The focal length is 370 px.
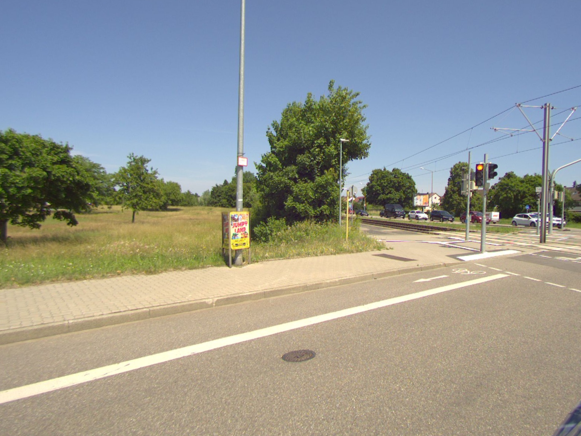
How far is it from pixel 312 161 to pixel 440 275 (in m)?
15.1

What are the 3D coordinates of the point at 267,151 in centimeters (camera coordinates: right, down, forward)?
(-163, -468, 2733)

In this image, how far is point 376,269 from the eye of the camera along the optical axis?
887cm

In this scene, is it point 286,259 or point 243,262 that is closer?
point 243,262

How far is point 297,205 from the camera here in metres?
21.9

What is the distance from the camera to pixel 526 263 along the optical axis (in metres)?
11.0

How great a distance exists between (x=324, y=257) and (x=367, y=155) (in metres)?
17.8

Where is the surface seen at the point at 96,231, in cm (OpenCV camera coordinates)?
(-1545, 100, 3004)

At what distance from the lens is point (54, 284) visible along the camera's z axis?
21.4 ft

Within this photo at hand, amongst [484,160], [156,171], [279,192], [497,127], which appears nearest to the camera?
[484,160]

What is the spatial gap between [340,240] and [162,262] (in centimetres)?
631

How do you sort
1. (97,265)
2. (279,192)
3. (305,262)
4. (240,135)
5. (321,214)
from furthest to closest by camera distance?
(279,192)
(321,214)
(305,262)
(240,135)
(97,265)

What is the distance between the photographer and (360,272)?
334 inches

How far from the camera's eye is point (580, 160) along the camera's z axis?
91.5 feet

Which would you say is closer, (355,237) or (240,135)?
(240,135)

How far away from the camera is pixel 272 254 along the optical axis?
33.6 ft

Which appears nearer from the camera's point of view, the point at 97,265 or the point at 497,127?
the point at 97,265

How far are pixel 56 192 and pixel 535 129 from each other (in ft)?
87.9

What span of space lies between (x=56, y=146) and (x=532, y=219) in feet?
137

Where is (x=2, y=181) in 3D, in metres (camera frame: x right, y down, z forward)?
(-14.98, -1.85, 19.58)

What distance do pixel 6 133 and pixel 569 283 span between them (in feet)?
81.6

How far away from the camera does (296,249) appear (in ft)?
36.6

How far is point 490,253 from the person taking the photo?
13.0m
